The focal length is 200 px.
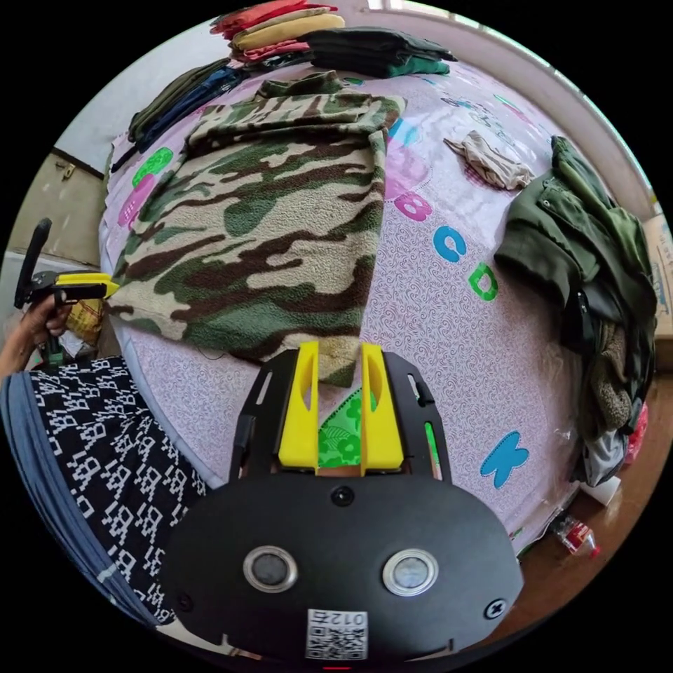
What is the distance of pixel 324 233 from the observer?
21.1 centimetres

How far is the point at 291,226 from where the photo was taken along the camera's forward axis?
213 mm

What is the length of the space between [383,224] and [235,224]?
19.5 centimetres

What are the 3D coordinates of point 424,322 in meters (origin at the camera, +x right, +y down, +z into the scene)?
(0.100, -0.023, 0.218)

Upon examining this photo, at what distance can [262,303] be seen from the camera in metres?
0.211

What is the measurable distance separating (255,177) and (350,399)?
1.118 ft

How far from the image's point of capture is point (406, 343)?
8.63 inches

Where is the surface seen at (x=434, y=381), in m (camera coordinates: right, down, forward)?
(0.115, 0.047, 0.218)

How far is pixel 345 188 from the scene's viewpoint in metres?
0.209

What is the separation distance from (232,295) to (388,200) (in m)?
0.234

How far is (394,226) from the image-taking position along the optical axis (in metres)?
0.218

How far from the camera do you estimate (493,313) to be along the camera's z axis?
0.697 ft

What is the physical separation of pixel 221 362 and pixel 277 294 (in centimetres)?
11.2

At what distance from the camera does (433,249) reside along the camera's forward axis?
217 millimetres

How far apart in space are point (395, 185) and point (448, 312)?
191 millimetres

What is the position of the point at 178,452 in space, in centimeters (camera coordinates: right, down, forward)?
(-24.7, 17.0, 21.2)

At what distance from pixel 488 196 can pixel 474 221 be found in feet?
0.257

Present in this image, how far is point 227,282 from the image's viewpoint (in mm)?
214
